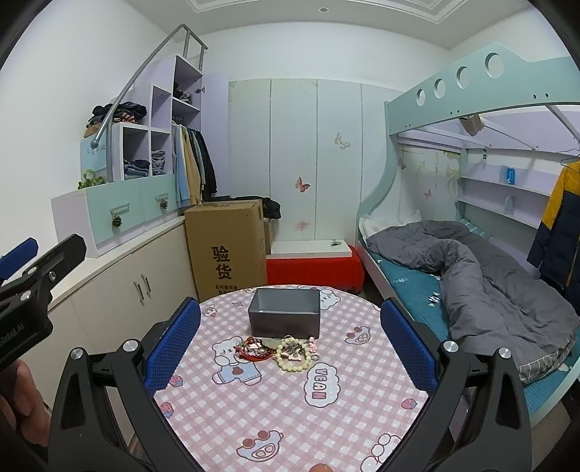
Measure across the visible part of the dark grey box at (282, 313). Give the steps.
True size ≈ 13.9 cm
Endpoints: (248, 313), (320, 313)
Size in the image = 320 - 248 = 72 px
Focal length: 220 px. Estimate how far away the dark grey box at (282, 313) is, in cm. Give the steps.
Depth = focal length * true size / size in the image = 220 * 13.9 / 72 = 42.5 cm
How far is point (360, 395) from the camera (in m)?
0.279
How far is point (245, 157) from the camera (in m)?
1.807
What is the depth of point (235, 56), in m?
1.516
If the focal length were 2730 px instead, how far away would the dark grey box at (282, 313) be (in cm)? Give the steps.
Depth = focal length * true size / size in the image = 2730 * 13.9 / 72 = 527.0 cm
